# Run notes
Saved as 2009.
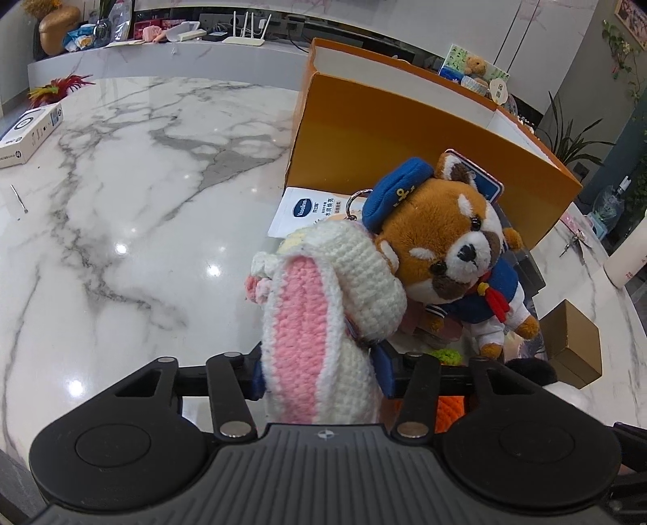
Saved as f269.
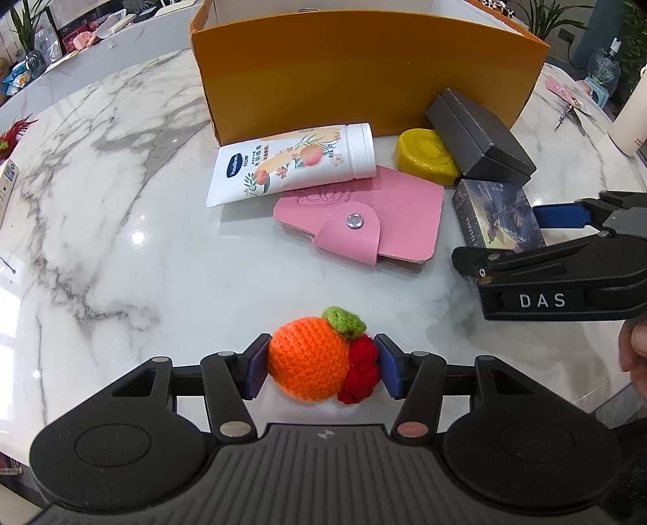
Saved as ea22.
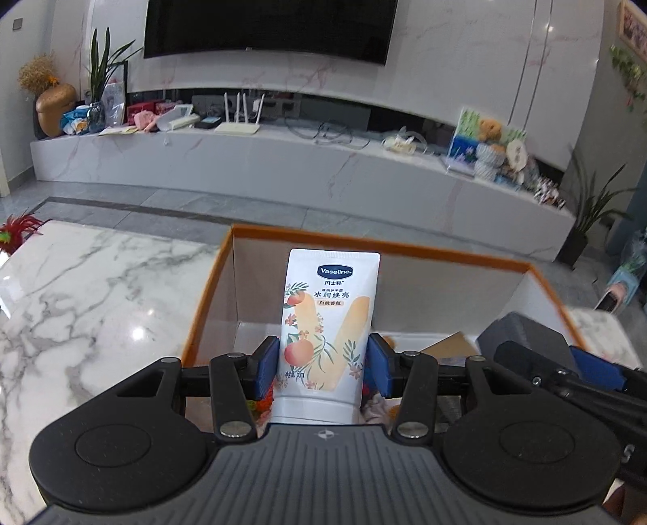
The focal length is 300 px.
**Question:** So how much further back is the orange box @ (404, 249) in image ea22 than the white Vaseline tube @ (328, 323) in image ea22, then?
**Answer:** Around 4.1 in.

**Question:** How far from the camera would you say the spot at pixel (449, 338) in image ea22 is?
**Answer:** Around 10.2 in.

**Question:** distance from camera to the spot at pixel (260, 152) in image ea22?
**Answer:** Around 47.8 in.

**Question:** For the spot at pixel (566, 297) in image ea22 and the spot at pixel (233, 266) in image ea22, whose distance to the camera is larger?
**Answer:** The spot at pixel (566, 297) in image ea22.

